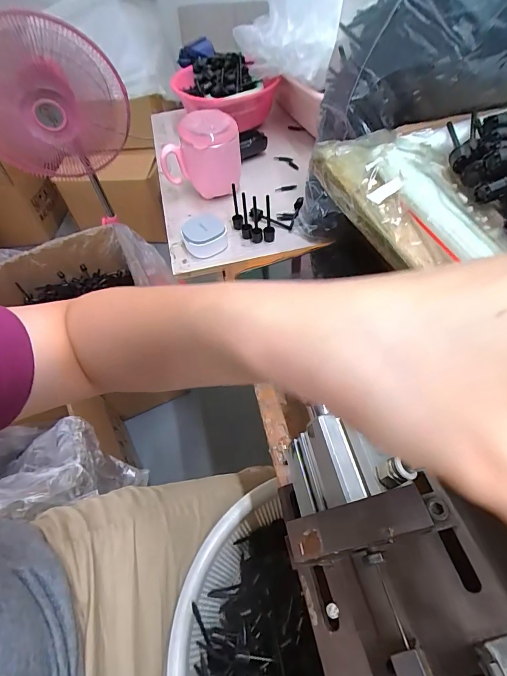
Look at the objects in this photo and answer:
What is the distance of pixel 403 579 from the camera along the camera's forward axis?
0.214 metres

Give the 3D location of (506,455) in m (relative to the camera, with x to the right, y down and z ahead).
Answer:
(0.057, 0.027, 0.081)

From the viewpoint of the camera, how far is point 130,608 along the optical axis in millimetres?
366

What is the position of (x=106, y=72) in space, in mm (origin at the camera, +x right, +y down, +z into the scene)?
(-327, -589, 791)

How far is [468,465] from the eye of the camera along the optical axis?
0.086m

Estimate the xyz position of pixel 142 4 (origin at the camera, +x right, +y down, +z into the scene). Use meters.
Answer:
(-0.339, -1.017, 1.088)

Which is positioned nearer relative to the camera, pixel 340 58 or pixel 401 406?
pixel 401 406

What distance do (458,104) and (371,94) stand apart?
0.077 m

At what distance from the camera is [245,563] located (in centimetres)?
48.6

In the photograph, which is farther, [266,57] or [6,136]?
[6,136]

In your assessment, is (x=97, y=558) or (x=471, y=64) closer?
(x=471, y=64)

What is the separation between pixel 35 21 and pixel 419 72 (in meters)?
0.779

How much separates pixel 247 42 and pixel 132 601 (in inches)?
29.81

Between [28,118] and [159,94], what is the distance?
2.072 feet

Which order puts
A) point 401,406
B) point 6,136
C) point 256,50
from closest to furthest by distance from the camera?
point 401,406 < point 256,50 < point 6,136

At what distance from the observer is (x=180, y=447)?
109.5 centimetres

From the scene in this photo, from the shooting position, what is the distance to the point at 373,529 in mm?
173

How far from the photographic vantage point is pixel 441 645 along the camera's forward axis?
0.196 m

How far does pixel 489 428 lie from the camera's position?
0.267 feet

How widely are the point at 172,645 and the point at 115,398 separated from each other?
790mm

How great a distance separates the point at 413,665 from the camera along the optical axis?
0.174 m

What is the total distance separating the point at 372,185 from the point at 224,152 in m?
0.278

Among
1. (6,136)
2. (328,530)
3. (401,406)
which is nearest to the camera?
(401,406)
